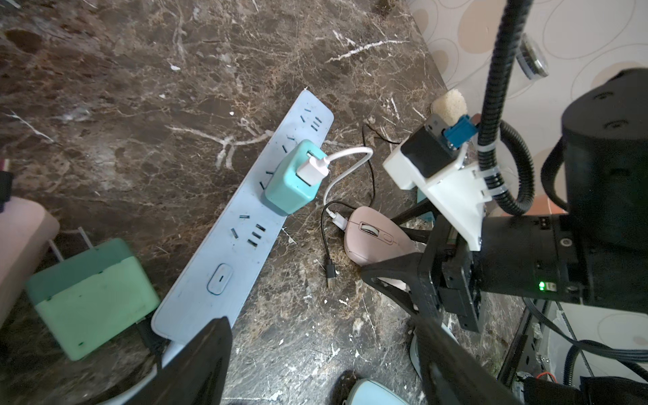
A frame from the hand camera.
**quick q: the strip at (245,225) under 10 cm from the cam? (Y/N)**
N

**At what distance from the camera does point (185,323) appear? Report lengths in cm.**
About 13.5 cm

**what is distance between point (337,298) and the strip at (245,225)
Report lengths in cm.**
About 11.7 cm

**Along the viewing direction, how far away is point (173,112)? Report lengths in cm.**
About 19.1 cm

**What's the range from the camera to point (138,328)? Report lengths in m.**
About 0.129 m

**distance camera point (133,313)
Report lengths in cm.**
About 12.5 cm

